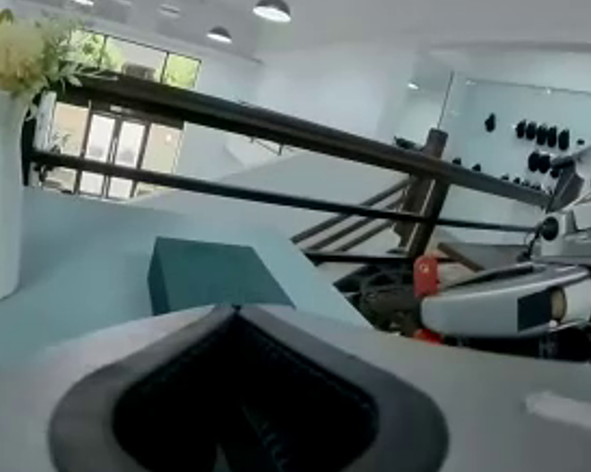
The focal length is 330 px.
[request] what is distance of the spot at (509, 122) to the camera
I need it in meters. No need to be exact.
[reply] 4.4
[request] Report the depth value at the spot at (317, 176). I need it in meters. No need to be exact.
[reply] 2.8
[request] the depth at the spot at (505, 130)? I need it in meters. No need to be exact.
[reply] 4.4
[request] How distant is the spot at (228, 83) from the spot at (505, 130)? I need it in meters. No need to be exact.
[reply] 4.9
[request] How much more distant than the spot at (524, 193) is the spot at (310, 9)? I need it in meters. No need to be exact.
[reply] 3.2
